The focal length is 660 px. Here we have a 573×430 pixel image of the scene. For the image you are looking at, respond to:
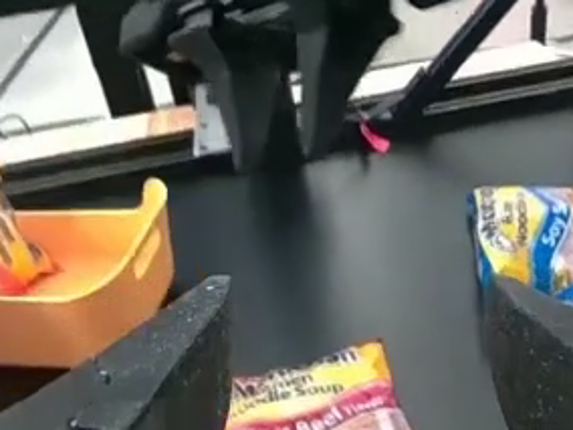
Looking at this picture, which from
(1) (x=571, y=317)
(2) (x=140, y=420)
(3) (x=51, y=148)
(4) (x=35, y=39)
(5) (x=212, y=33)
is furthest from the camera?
(4) (x=35, y=39)

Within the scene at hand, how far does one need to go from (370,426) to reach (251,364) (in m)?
0.12

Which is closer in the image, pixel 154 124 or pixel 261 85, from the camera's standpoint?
pixel 261 85

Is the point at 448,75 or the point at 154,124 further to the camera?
the point at 154,124

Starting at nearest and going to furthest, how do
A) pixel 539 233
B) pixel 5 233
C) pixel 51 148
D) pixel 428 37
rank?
pixel 539 233
pixel 5 233
pixel 51 148
pixel 428 37

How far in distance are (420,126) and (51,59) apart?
3339mm

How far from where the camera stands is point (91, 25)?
39.40 inches

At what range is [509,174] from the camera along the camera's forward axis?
0.58 m

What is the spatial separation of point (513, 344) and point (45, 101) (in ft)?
10.77

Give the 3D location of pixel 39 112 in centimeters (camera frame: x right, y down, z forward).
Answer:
(-114.1, -47.7, 302.6)

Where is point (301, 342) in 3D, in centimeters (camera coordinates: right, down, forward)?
(1.1, 8.7, 45.3)

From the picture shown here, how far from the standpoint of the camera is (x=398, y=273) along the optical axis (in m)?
0.49

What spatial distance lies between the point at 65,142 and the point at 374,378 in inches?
20.75

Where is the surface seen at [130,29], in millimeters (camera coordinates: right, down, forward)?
(-84, -100, 349)

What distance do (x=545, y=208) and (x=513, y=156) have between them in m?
0.16

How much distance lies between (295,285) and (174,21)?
237mm

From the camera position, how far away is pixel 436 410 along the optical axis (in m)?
0.39

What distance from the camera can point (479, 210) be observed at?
0.48 m

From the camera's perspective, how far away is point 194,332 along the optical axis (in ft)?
0.27

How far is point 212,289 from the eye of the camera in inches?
3.88

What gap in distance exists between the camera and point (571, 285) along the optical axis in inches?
16.89

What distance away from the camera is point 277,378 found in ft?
1.27

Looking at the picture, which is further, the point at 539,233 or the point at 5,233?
the point at 5,233
